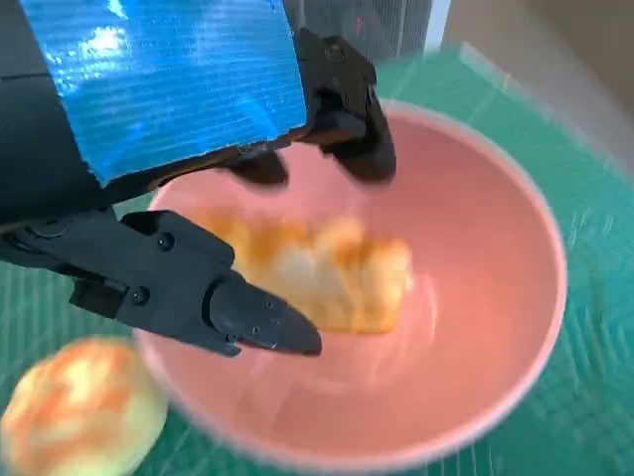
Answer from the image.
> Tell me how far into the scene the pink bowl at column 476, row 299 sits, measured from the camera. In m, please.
0.221
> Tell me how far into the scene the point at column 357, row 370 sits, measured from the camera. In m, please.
0.231
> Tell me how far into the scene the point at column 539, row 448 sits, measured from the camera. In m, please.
0.213
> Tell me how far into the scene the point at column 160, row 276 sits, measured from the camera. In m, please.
0.084
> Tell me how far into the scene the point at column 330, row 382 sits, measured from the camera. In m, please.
0.226
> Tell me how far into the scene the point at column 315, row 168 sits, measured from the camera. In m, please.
0.256
